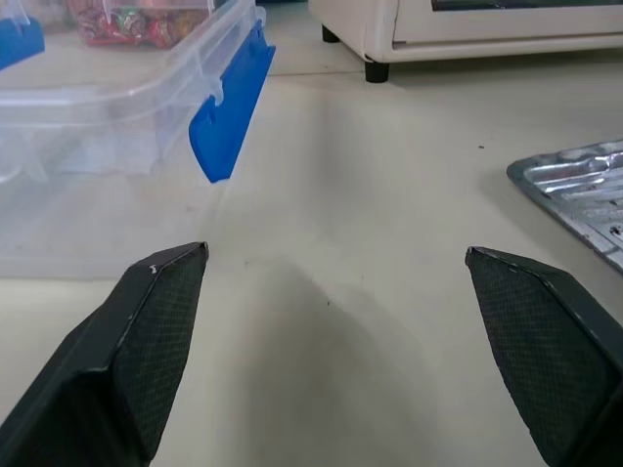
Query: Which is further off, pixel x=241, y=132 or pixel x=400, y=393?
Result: pixel x=241, y=132
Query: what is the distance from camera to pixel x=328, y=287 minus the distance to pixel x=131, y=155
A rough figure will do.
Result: 4cm
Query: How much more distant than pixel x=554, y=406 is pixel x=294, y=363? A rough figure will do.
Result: 5cm
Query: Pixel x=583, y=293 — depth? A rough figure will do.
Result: 7cm
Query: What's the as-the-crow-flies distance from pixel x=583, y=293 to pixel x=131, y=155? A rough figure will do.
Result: 11cm
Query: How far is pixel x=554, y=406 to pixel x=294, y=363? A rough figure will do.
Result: 7cm
